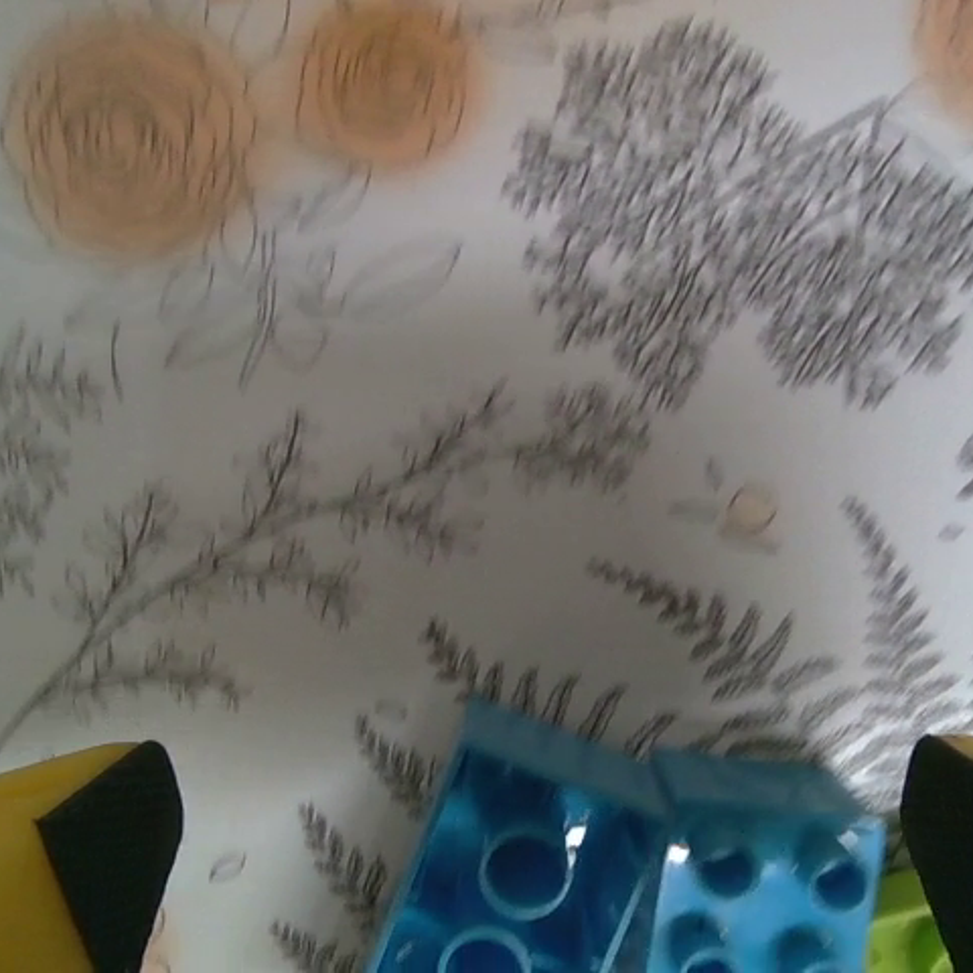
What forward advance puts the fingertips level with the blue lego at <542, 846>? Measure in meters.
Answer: 0.009 m
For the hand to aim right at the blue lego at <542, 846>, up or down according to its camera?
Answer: down
